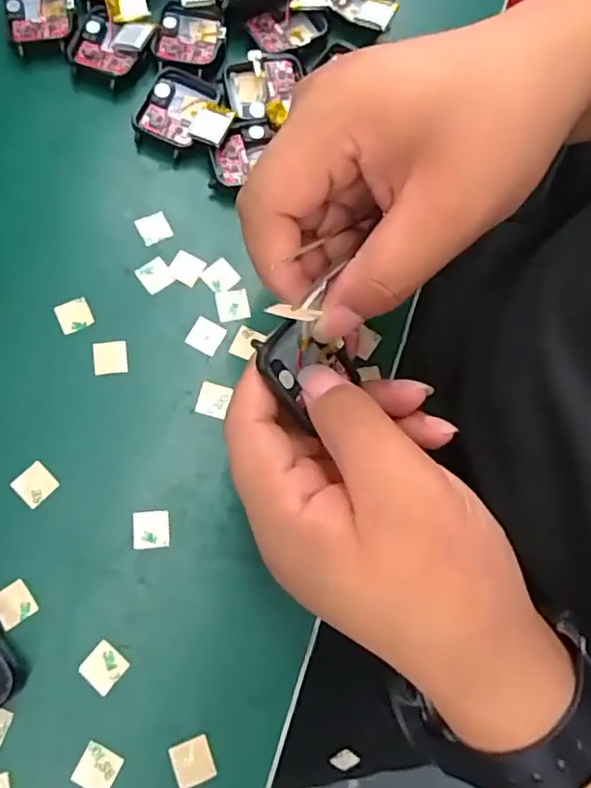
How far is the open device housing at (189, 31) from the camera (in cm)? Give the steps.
Edge pixels: (156, 32), (225, 44)
Actual size ≈ 3.9 cm
Size in pixels = √((225 − 156)² + (44 − 32)²) = 70 px
Focal length ≈ 590 px
Distance from the camera = focal length × actual size ÷ size in pixels = 590 × 3.9 ÷ 70 = 32.9 cm
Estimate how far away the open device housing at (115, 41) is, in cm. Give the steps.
Edge pixels: (72, 39), (144, 58)
Actual size ≈ 4.0 cm
Size in pixels = √((144 − 72)² + (58 − 39)²) = 74 px
Distance from the camera = focal length × actual size ÷ size in pixels = 590 × 4.0 ÷ 74 = 31.9 cm
